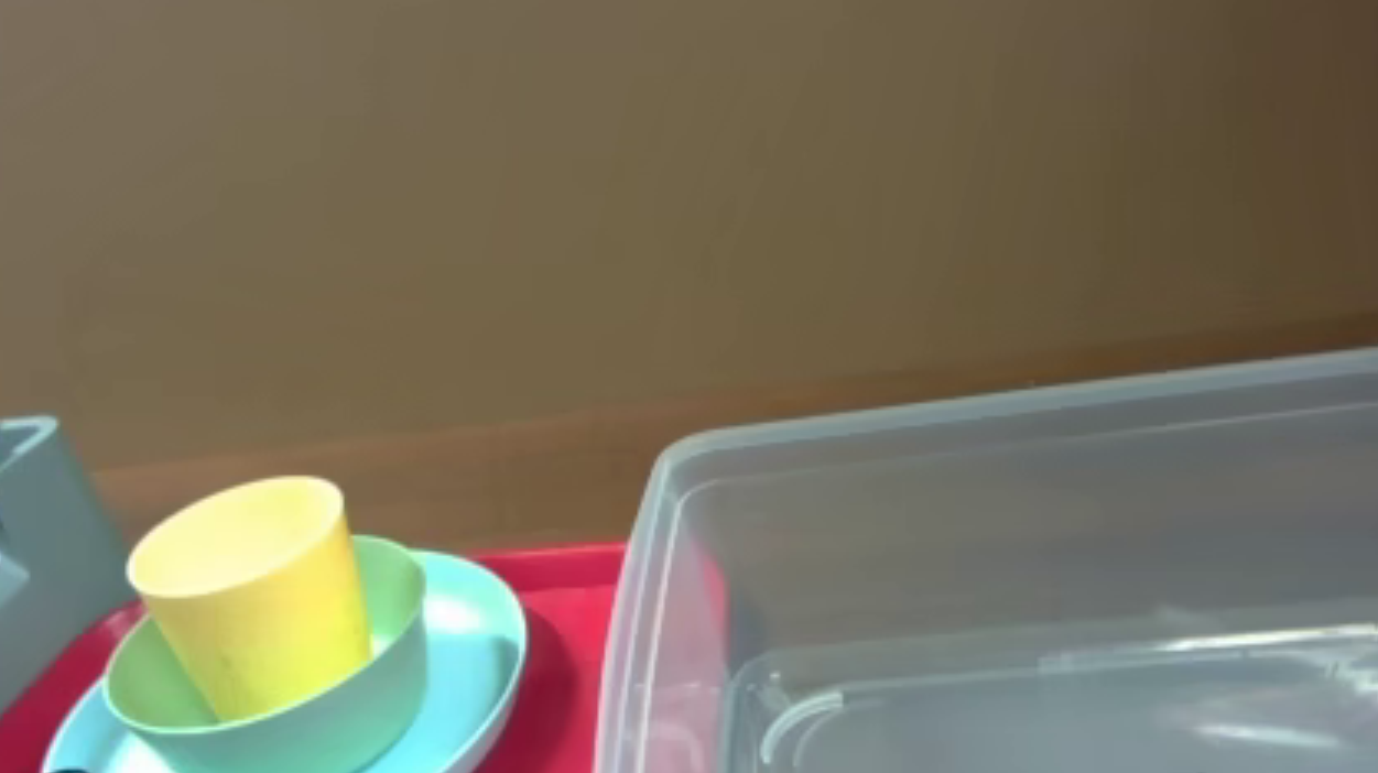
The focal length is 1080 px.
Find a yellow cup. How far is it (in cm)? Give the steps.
Location: (246, 569)
Endpoints: (165, 636), (350, 557)
Apparent size = sqrt((350 - 165)^2 + (636 - 557)^2) = 201 px
True size: about 6.4 cm
Depth = focal length * true size / apparent size = 1080 * 6.4 / 201 = 34.4 cm
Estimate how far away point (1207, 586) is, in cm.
34.8
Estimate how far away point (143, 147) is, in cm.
61.0
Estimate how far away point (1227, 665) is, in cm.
34.5
